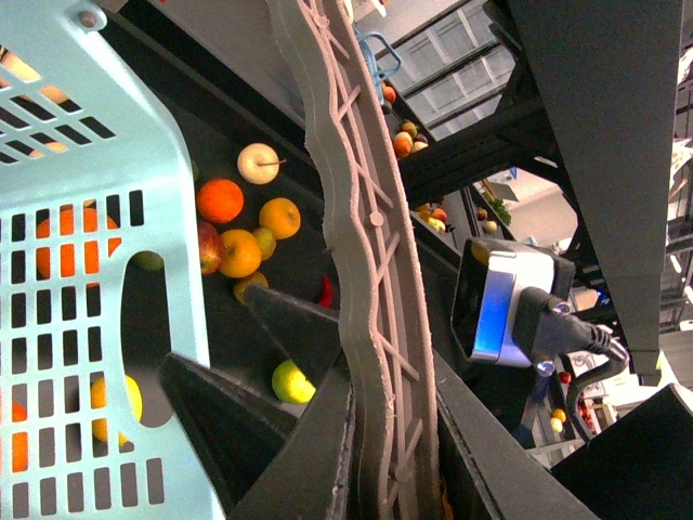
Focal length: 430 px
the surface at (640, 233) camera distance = 67.8 centimetres.
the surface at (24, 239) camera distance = 26.5 centimetres.
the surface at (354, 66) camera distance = 8.8 centimetres.
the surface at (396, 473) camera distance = 6.8 centimetres.
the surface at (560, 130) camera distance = 45.6 centimetres.
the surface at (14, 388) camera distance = 26.3 centimetres.
